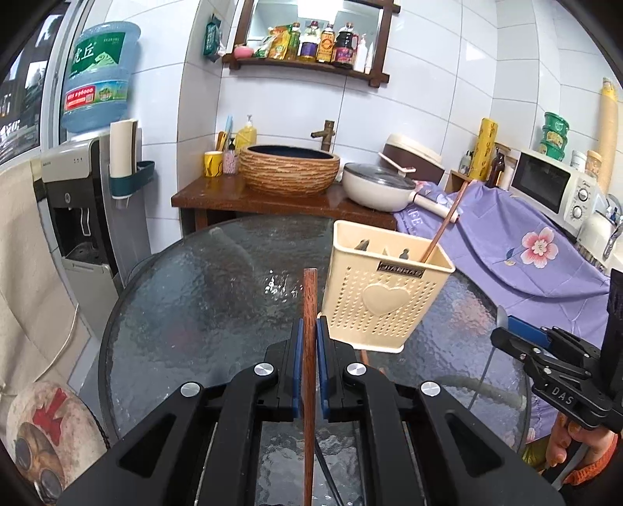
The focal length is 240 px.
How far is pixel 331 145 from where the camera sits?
1.061 metres

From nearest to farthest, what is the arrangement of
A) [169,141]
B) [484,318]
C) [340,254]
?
[340,254]
[484,318]
[169,141]

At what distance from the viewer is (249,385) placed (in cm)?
6.4

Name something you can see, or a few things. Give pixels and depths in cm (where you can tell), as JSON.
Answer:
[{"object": "water dispenser", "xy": [85, 203]}, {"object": "purple flowered cloth", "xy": [525, 250]}, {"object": "brown wooden chopstick", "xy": [309, 307], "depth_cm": 12.2}, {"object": "white pan", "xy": [377, 187], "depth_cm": 73.9}, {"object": "wooden counter", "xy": [248, 197], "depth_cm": 75.7}, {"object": "cream perforated utensil holder", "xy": [381, 300], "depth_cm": 26.4}]

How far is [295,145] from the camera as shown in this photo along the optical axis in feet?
3.452

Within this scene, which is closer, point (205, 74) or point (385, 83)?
point (205, 74)

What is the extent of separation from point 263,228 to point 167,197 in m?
0.475

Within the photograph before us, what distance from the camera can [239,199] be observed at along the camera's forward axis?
73.1 cm

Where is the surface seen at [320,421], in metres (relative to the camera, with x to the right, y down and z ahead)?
(0.010, 0.177, 0.223)

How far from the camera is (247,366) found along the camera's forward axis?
10.67 inches

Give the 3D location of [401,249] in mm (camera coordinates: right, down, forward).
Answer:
(118, -16, 299)

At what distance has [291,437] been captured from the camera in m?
0.202

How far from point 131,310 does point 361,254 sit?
351 millimetres

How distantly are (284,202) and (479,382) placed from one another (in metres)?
0.708

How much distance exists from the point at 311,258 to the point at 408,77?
1091mm

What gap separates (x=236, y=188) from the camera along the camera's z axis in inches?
32.56

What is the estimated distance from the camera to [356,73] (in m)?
0.797

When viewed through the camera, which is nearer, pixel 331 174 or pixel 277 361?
pixel 277 361
